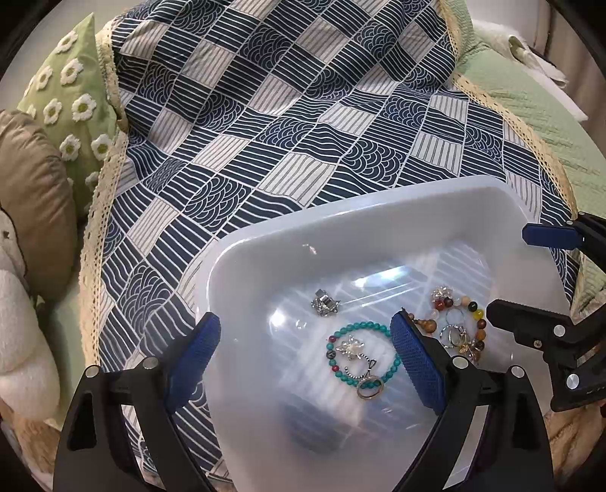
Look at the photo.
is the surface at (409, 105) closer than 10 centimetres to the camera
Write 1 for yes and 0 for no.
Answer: 0
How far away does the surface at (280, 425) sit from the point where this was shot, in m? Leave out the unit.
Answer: 0.149
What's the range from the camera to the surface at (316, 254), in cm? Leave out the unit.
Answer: 16.9
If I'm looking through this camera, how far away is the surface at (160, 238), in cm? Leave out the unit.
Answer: 24.5
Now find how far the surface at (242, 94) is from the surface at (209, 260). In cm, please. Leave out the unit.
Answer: 33.7
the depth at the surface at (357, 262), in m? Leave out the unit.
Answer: 0.187
